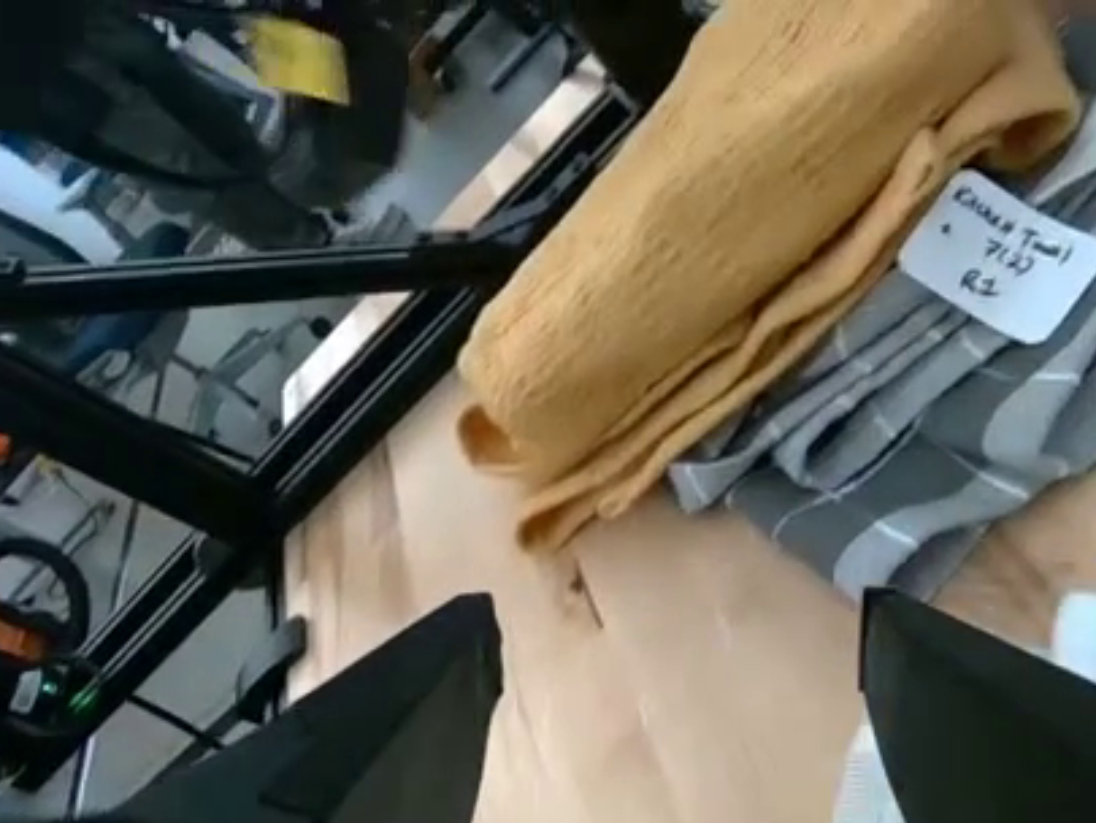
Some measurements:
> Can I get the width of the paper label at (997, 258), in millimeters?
About 35 millimeters
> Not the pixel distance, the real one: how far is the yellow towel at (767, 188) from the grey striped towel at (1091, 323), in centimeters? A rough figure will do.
About 10 centimeters
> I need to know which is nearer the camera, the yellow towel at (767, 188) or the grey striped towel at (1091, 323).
The grey striped towel
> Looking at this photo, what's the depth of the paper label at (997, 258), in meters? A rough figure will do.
About 0.25 meters
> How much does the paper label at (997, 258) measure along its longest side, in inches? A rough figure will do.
About 2 inches
